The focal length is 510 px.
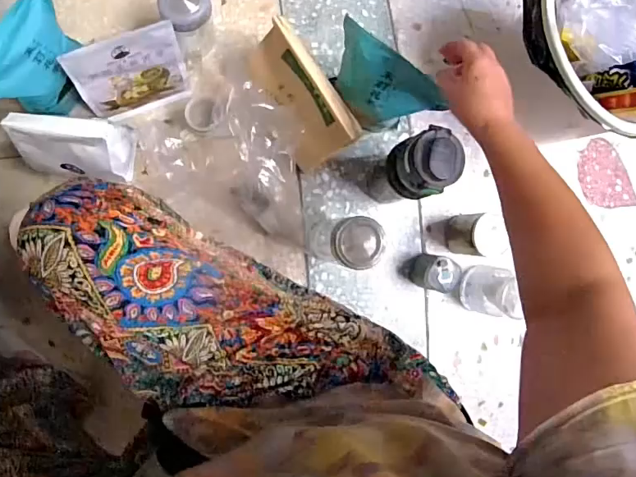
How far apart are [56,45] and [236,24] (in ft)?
1.02

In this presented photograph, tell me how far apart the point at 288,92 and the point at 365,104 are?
0.374ft

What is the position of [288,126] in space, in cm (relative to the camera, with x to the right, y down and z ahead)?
(-4.1, -15.8, 69.9)

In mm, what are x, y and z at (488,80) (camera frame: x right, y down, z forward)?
(163, -139, 435)

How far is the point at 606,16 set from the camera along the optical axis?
50.7 centimetres

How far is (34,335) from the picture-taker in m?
0.76

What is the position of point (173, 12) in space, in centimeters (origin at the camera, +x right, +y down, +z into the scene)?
(-19.4, -31.1, 62.5)

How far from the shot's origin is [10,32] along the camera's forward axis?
50.6 centimetres

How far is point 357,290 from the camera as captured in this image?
2.678ft

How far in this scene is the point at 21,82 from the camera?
0.56m

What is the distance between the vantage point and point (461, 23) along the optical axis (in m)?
0.84

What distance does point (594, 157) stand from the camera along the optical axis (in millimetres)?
877

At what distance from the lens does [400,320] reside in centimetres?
83.1

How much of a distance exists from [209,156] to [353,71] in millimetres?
259

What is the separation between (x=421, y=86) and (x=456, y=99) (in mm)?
155

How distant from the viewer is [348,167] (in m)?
0.81
